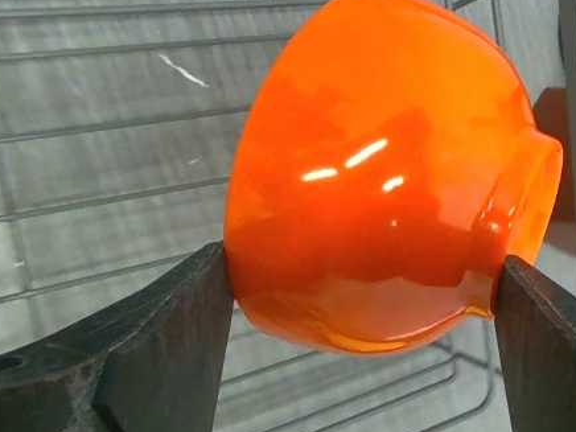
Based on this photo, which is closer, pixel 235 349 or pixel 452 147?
pixel 452 147

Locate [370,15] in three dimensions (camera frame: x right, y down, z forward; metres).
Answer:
(0.020, -0.047, 0.132)

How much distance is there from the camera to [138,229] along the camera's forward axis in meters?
0.275

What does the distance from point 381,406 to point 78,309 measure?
0.168 metres

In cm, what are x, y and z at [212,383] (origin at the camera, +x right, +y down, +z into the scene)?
(-1.6, 3.6, 12.7)

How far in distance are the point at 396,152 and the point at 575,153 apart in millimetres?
135

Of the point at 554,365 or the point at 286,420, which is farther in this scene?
the point at 286,420

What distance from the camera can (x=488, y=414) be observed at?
350mm

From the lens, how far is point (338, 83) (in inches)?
4.92

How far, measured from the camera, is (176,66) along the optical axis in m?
0.274

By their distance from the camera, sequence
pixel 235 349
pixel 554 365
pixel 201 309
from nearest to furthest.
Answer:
1. pixel 554 365
2. pixel 201 309
3. pixel 235 349

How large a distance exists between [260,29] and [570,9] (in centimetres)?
14.5

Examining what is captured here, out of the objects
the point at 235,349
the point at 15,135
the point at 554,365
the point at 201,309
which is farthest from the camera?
the point at 235,349

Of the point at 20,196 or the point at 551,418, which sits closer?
the point at 551,418

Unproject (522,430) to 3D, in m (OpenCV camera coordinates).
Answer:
(0.048, 0.044, 0.112)

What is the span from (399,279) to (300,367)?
189mm

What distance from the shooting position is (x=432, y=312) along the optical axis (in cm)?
13.7

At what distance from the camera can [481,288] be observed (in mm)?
133

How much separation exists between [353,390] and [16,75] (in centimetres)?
22.4

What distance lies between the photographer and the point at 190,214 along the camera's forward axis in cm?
28.2

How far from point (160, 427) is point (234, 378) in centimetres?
20.2

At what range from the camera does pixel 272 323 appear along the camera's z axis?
0.145 m

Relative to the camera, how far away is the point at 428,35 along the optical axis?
13.2cm
